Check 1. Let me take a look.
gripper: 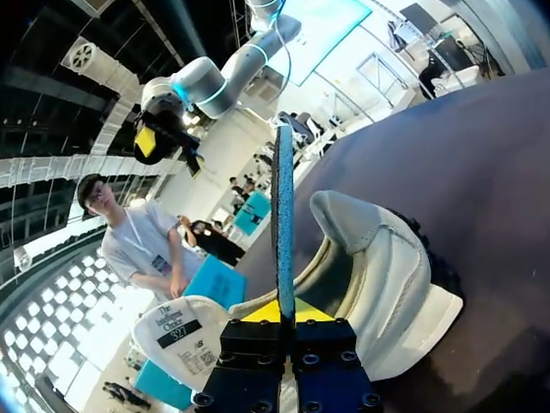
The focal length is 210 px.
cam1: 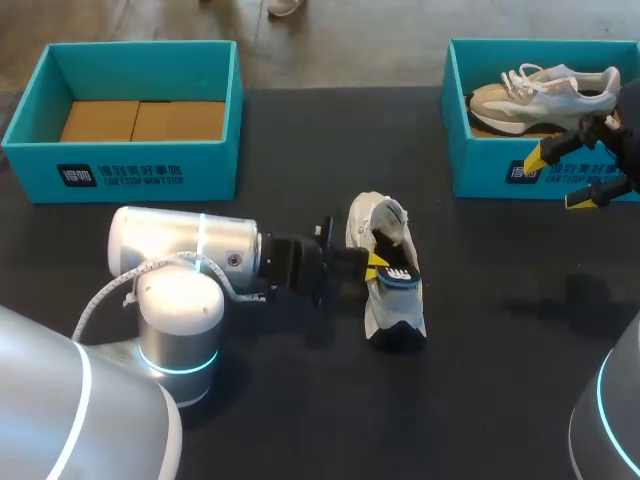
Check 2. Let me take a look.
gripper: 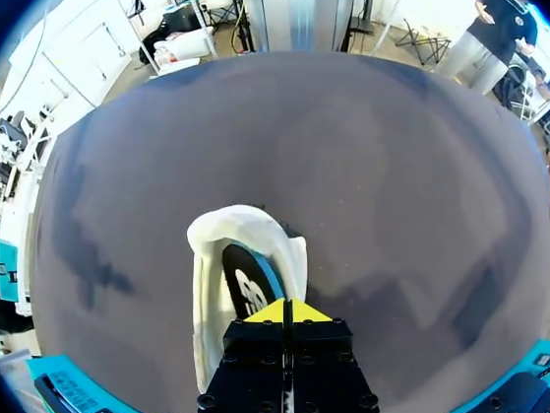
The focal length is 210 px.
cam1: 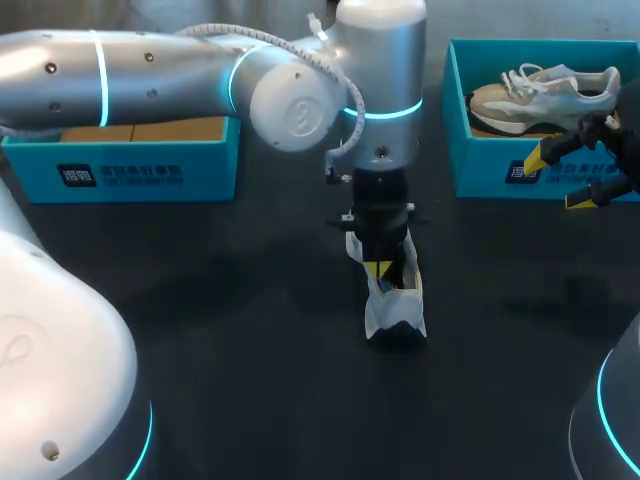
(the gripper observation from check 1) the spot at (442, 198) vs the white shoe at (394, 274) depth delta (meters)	0.075
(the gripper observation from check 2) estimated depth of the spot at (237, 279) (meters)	0.129
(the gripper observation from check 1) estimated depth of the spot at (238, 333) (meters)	0.072
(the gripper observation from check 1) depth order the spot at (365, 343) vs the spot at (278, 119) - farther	spot at (278, 119)
